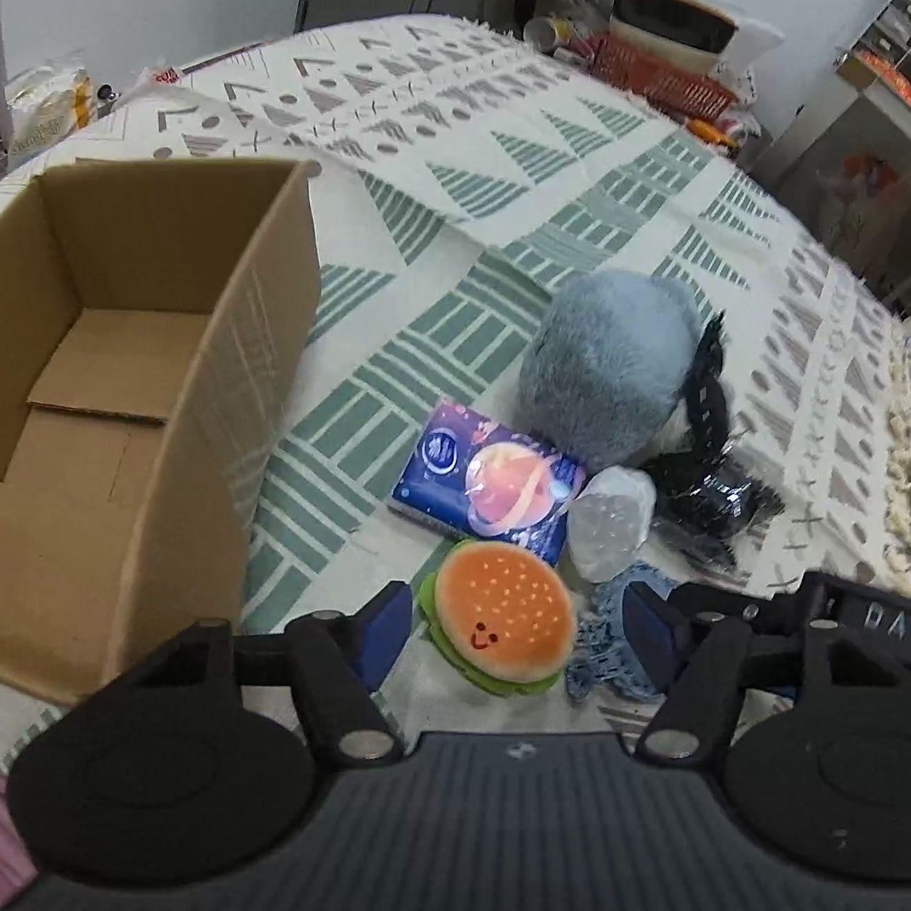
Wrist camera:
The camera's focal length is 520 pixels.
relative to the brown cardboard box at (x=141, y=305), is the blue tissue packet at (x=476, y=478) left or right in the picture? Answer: right
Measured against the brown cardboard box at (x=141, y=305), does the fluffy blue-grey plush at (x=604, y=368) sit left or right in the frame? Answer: right
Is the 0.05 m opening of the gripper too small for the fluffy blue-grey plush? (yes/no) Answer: yes
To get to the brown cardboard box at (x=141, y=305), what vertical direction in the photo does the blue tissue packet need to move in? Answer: up
